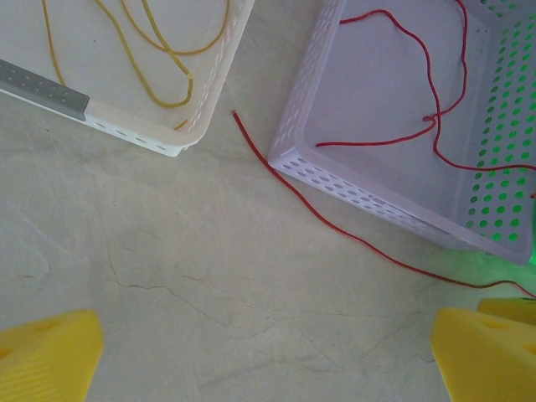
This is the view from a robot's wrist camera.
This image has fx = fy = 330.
**Question:** Would lifting the grey dimpled bar straight up in the picture leave it on the right side of the image?
**Answer:** No.

**Question:** Would the grey dimpled bar sit on the right once the photo is rotated through 180 degrees?
**Answer:** Yes.

